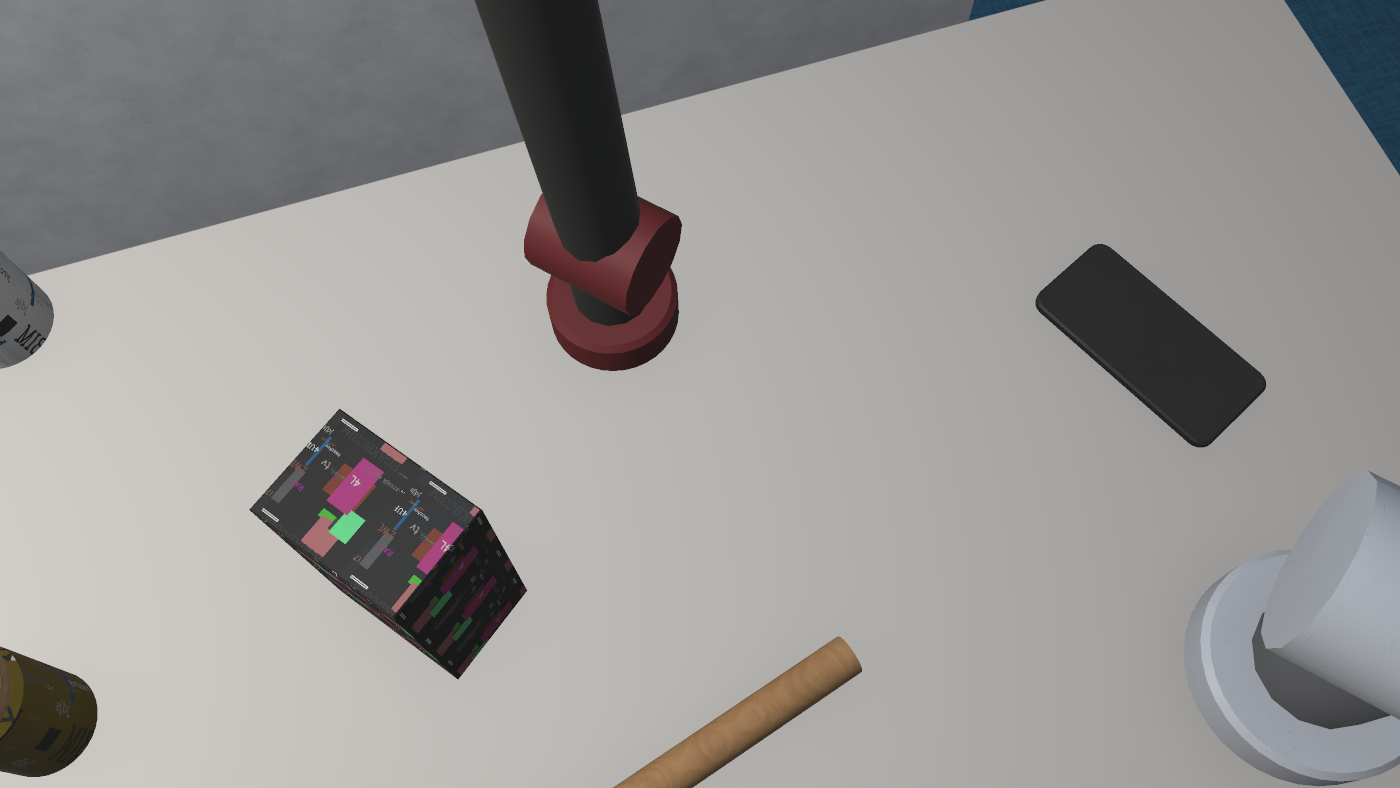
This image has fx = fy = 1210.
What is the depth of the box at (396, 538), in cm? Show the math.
True span ≈ 7.0 cm
Opposite edges: (351, 597), (441, 481)
Span in pixels = √((441 - 351)² + (597 - 481)²) = 147 px
Depth = focal length · true span / span in pixels = 1210 · 7.0 / 147 = 57.6 cm
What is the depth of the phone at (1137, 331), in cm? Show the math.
True span ≈ 14.6 cm
Opposite edges: (1066, 269), (1236, 418)
Span in pixels = √((1236 - 1066)² + (418 - 269)²) = 226 px
Depth = focal length · true span / span in pixels = 1210 · 14.6 / 226 = 78.2 cm
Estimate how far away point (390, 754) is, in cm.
70.9
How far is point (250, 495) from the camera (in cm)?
77.4
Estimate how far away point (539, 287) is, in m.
0.83
